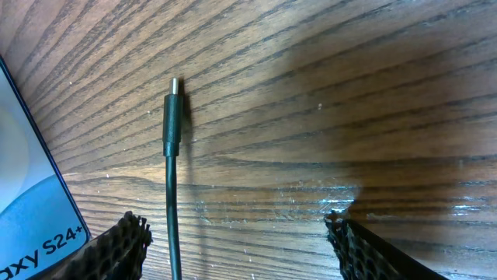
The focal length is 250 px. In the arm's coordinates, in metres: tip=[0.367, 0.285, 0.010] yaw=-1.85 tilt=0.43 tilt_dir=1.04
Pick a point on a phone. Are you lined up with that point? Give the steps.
Phone: pixel (43, 229)
Where the gripper would land: (263, 206)
Error right in the picture ~ -0.150 m
Error up in the picture ~ -0.048 m
Picture right, in the arm's axes = (cos(yaw), sin(yaw)) = (cos(-1.85), sin(-1.85)) = (-0.276, -0.961)
Picture up, in the arm's axes = (-sin(yaw), cos(yaw)) = (0.961, -0.276)
Move = error right * picture right + error up * picture up = -0.150 * (-0.276, -0.961) + (-0.048) * (0.961, -0.276) = (-0.005, 0.157) m
Goal = tip + move = (0.367, 0.285) + (-0.005, 0.157) = (0.362, 0.442) m
Distance to move = sqrt((-0.005)**2 + 0.157**2) = 0.157 m
Lined up (within 0.02 m)? 0.157 >= 0.02, so no
